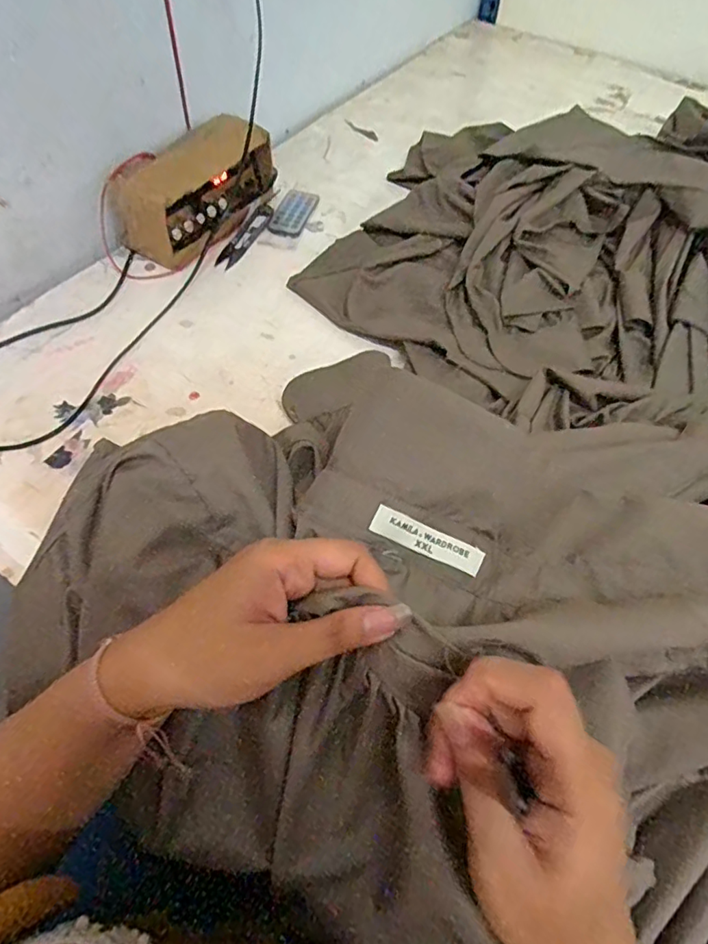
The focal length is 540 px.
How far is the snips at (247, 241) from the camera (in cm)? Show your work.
Edge pixels: (268, 203), (218, 266)
Physical span across the line of sight ~ 9.2 cm
Apparent span = sqrt((268 - 218)**2 + (266 - 203)**2) = 80 px
Distance = focal length * physical span / apparent span = 540 * 9.2 / 80 = 62.1 cm
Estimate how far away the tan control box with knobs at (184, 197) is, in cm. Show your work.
Edge pixels: (119, 237), (270, 144)
Physical span across the line of sight ~ 19.6 cm
Apparent span = sqrt((270 - 119)**2 + (237 - 144)**2) = 177 px
Distance = focal length * physical span / apparent span = 540 * 19.6 / 177 = 59.8 cm
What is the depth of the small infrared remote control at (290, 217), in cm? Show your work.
Edge pixels: (305, 192), (280, 237)
Physical span across the line of sight ~ 6.2 cm
Apparent span = sqrt((305 - 280)**2 + (237 - 192)**2) = 51 px
Distance = focal length * physical span / apparent span = 540 * 6.2 / 51 = 65.6 cm
